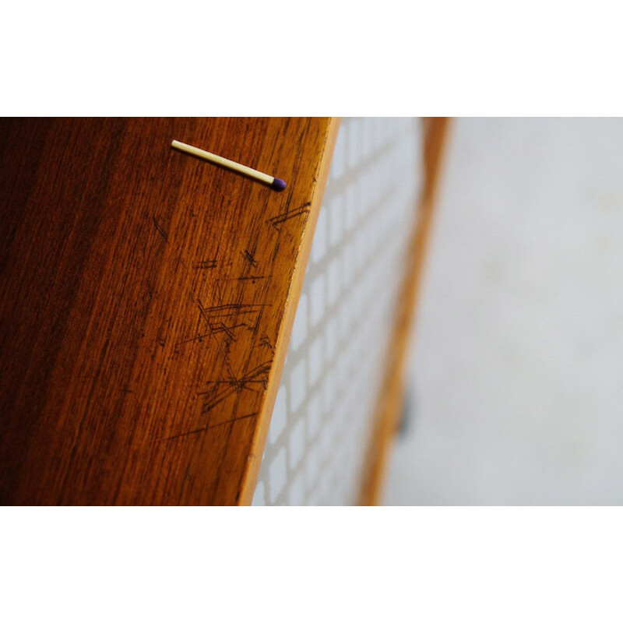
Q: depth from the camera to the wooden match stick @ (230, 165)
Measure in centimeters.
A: Roughly 28.0 cm.
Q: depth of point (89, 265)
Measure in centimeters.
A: Roughly 27.6 cm.
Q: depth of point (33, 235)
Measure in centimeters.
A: Roughly 28.0 cm.
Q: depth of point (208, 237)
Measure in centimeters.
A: Roughly 27.8 cm.
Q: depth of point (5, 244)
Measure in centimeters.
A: Roughly 28.0 cm.
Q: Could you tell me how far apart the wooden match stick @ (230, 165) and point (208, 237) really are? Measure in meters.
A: They're about 0.027 m apart.
